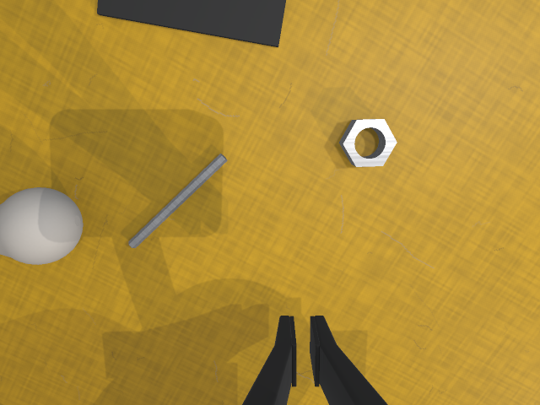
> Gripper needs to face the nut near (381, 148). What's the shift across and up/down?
right by 3.4 cm and up by 7.2 cm
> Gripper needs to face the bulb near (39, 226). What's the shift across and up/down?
left by 10.0 cm and up by 4.4 cm
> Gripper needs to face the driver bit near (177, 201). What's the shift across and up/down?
left by 5.4 cm and up by 4.9 cm
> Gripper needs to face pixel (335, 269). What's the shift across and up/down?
right by 1.8 cm and up by 1.5 cm
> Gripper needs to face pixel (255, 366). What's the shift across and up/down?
left by 2.0 cm and down by 3.6 cm
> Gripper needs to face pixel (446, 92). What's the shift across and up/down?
right by 6.2 cm and up by 9.5 cm
